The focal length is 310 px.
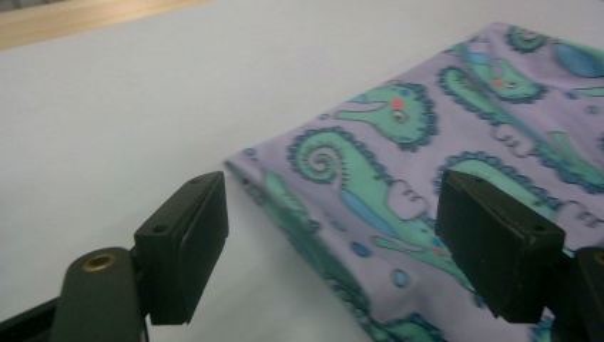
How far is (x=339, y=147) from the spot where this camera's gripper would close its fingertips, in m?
0.07

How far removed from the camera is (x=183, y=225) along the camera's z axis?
0.227 feet

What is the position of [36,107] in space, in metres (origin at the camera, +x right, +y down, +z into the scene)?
(-0.163, -0.039, 0.188)

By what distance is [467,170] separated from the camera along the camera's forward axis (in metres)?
0.18

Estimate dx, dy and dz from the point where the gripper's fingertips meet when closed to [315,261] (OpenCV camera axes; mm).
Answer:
(-4, 35, 31)

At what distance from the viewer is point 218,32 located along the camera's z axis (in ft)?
0.84

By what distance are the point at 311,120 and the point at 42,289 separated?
0.16m

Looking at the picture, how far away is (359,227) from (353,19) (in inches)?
8.60

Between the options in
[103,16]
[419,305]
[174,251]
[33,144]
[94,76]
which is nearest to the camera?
[174,251]

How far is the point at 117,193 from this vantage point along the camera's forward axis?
16.0 cm

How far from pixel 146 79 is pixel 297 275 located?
16.9cm

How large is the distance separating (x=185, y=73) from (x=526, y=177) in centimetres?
22.8

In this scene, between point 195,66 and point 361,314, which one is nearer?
point 361,314

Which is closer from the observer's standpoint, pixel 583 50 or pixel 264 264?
pixel 264 264

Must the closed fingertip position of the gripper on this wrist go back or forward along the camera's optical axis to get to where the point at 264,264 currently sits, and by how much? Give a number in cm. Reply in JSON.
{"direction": "forward", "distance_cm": 3.2}

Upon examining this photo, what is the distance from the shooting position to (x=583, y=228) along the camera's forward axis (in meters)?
0.17

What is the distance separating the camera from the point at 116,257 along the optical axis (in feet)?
0.21

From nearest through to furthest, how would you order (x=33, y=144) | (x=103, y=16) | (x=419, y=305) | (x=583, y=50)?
(x=419, y=305) < (x=33, y=144) < (x=583, y=50) < (x=103, y=16)

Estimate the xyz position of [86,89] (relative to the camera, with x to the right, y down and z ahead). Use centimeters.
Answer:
(-14.2, -5.4, 20.2)

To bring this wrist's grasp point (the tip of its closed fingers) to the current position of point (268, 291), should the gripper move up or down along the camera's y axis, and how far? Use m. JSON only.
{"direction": "down", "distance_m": 0.046}

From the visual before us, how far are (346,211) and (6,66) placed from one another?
0.800ft

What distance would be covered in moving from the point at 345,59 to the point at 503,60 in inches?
5.30

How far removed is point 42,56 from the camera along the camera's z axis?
0.22 meters

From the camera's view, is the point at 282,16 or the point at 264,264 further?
the point at 282,16

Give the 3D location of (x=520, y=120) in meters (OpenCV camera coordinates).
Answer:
(0.148, -0.034, 0.208)

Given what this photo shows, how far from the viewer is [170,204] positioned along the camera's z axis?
0.254 feet

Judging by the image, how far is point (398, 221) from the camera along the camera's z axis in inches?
6.23
